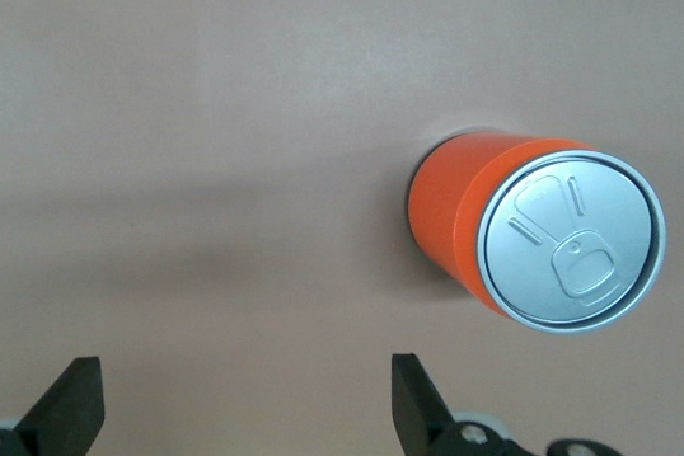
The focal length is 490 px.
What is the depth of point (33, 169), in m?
0.624
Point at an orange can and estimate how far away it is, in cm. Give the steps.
Pixel: (547, 225)
Edge pixels: (497, 311), (574, 141)
Size in the image = √((574 - 497)² + (311 - 141)²) = 187 px
Actual size ≈ 16.8 cm
Depth = focal length × actual size / size in the image = 490 × 16.8 / 187 = 44.0 cm
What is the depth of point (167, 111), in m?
0.614
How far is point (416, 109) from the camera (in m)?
0.614
